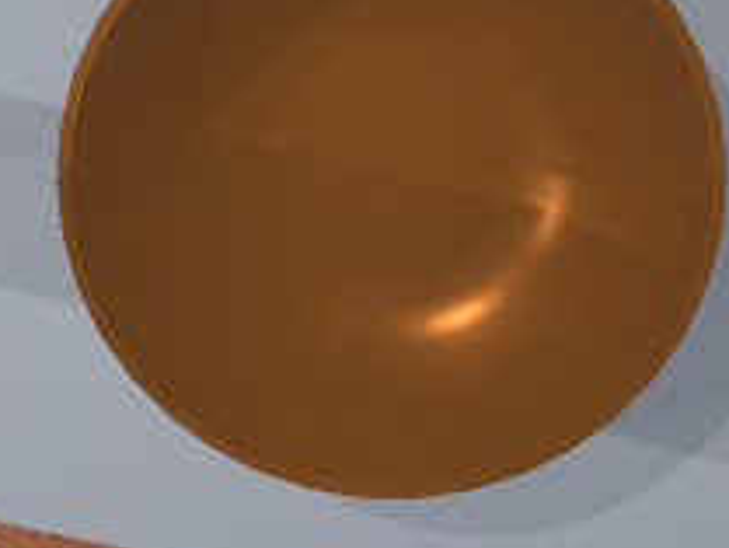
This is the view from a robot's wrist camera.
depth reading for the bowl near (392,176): 288 millimeters
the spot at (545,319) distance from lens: 286 millimeters
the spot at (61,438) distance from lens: 324 millimeters
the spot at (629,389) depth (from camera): 261 millimeters
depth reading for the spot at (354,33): 276 millimeters
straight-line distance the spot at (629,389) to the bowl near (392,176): 80 millimeters
